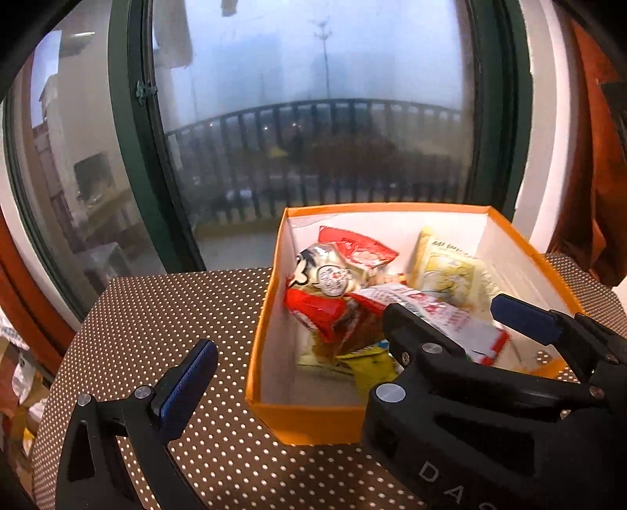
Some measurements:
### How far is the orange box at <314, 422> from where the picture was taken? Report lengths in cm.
11.9 cm.

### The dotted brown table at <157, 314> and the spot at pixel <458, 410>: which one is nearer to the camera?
The spot at pixel <458, 410>.

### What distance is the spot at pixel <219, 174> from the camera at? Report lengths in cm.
47.1 cm.

